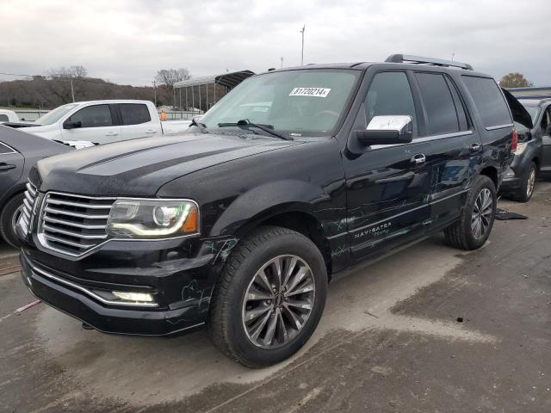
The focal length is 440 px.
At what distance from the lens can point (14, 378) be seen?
2.63 metres

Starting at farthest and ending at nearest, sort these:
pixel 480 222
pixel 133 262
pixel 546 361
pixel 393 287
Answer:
pixel 480 222 > pixel 393 287 > pixel 546 361 > pixel 133 262

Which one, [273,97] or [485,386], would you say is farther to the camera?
[273,97]

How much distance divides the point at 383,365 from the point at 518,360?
2.84 feet

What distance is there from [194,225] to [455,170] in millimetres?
2896

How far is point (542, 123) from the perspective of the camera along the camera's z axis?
8.21 meters

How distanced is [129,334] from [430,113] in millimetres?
3061

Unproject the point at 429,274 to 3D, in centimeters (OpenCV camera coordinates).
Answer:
(148, 65, 425)

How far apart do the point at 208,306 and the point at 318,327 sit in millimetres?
1169

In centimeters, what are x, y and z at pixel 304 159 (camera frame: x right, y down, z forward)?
(18, -29, 271)

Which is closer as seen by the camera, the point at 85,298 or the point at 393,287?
the point at 85,298

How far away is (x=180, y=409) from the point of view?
236 centimetres

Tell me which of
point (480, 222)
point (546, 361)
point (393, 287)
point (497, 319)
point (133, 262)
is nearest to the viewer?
point (133, 262)

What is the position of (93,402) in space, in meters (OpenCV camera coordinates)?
(-1.00, 1.08, 2.43)

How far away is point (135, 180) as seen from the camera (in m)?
2.24

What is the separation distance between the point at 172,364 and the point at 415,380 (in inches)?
58.2

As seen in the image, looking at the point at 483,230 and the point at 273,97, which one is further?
the point at 483,230

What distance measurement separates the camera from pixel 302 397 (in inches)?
95.8

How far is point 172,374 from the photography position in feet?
8.78

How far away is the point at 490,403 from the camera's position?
93.0 inches

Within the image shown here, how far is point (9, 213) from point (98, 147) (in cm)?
248

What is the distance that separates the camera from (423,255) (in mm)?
4785

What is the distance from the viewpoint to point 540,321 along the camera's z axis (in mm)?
3289
